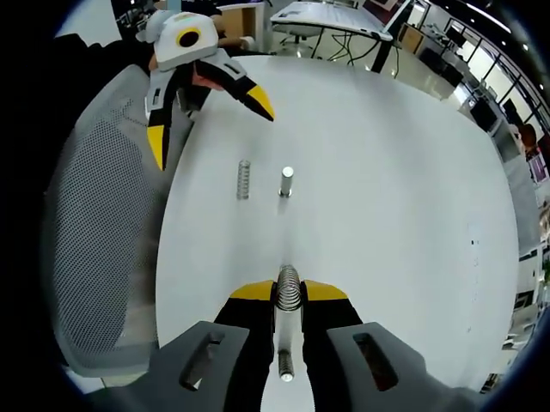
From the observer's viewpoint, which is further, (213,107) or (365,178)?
(213,107)

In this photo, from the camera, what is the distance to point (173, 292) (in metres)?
0.187

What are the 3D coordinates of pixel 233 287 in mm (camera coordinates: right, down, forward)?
(-59, 102, 196)

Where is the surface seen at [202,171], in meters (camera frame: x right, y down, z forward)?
(-0.118, -0.047, 0.247)

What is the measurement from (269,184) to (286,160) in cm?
4.6

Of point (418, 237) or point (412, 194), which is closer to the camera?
point (418, 237)

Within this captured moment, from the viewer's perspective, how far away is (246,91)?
7.22 inches

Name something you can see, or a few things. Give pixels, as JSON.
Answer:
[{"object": "mesh chair", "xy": [95, 223]}]

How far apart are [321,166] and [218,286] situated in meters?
0.213

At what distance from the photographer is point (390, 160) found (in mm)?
268

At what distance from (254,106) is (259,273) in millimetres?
201

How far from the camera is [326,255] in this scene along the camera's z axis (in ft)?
0.701

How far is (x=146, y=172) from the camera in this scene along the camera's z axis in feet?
0.744

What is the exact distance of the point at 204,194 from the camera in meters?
0.235

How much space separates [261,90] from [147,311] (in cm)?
34.7

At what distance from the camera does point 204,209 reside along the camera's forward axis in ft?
0.748

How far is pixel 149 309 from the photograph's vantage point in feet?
0.602

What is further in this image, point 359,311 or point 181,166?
point 181,166
